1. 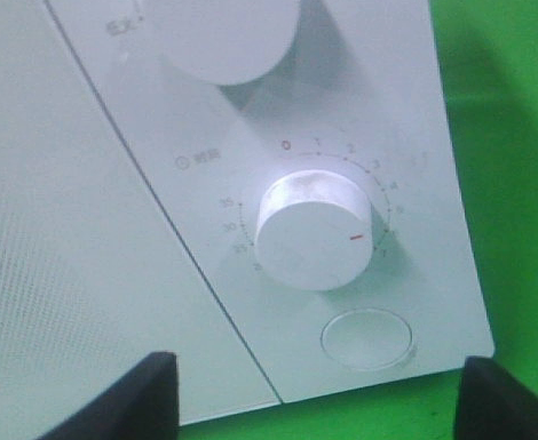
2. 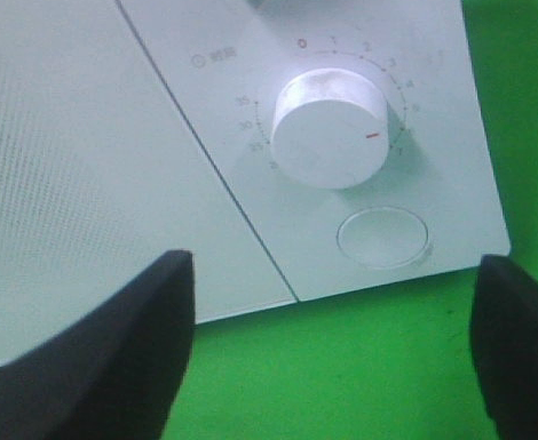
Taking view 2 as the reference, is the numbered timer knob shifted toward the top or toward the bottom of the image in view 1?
toward the bottom
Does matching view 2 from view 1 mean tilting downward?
yes
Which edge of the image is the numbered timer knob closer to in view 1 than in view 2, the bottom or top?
bottom
